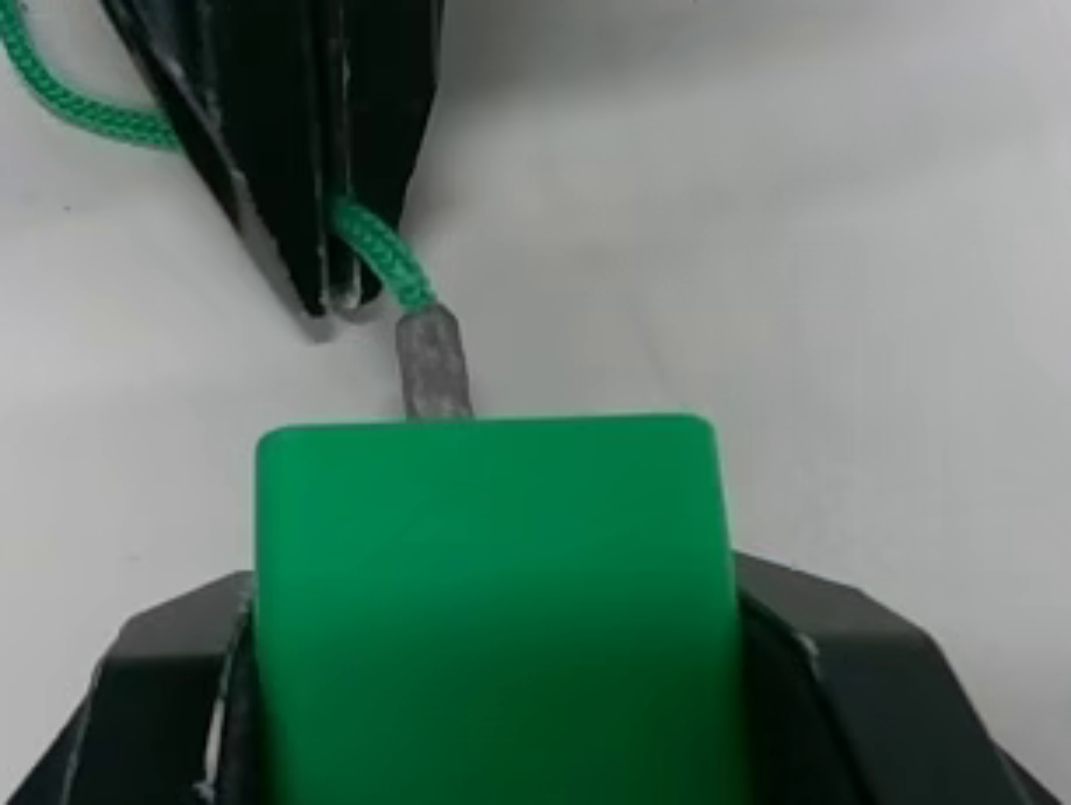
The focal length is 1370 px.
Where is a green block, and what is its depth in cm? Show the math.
Location: (495, 600)
Opposite edges: (262, 675), (740, 650)
Span in the image = √((740 - 262)² + (675 - 650)²) = 479 px
True span ≈ 2.7 cm
Distance from the camera = focal length · true span / span in the image = 1370 · 2.7 / 479 = 7.7 cm
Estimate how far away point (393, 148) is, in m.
0.10
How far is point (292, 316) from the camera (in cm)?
11.5
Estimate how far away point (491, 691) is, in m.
0.08
